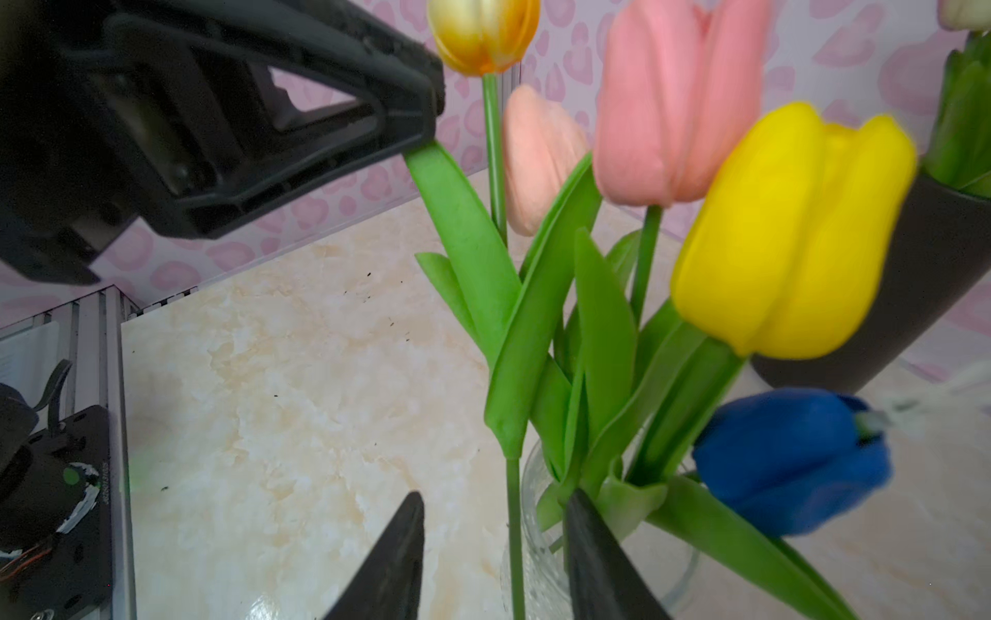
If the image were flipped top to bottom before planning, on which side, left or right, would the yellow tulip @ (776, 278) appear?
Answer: Right
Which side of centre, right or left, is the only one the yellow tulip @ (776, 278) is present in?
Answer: Right
